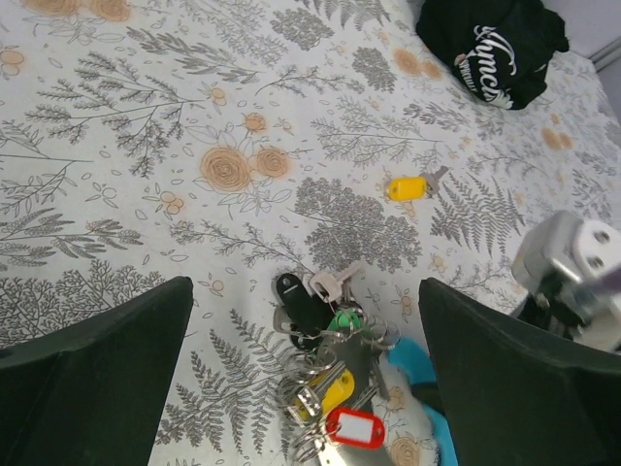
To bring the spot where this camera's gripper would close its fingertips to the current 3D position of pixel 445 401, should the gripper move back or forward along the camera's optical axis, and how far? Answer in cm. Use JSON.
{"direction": "back", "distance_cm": 2.6}

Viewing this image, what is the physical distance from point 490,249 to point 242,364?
290 millimetres

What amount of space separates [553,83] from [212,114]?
593 mm

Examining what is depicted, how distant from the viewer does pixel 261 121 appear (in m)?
0.324

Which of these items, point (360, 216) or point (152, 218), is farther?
point (360, 216)

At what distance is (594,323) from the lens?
15.8 centimetres

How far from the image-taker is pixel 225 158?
296 millimetres

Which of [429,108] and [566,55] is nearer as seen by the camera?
[429,108]

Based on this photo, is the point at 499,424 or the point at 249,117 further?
the point at 249,117

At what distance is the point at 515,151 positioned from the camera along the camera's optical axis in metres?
0.490

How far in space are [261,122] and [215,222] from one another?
104 mm

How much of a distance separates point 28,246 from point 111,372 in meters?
0.175

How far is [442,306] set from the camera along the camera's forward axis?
126 mm

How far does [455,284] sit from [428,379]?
0.107 metres

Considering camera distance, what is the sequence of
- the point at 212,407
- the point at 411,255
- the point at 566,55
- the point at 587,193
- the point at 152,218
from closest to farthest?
the point at 212,407, the point at 152,218, the point at 411,255, the point at 587,193, the point at 566,55

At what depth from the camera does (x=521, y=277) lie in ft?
0.569

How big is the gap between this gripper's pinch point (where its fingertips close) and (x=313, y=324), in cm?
13.3

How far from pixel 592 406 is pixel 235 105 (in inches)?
12.30

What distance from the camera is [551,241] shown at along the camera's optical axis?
170mm

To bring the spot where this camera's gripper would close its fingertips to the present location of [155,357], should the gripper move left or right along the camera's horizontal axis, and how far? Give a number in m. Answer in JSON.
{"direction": "left", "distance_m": 0.045}

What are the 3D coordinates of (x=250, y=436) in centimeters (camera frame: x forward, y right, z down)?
(23.5, -3.9, 12.4)

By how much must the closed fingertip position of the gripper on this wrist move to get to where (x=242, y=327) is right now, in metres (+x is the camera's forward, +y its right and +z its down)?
(0.107, -0.044, 0.042)

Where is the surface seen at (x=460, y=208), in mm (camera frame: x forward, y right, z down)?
(402, 157, -31)

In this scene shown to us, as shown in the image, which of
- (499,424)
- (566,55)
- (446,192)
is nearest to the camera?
(499,424)

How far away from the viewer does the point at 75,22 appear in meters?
0.279

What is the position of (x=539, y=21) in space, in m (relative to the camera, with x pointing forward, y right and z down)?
(0.557, 0.338, -0.322)

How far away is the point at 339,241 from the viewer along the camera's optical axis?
31.6cm
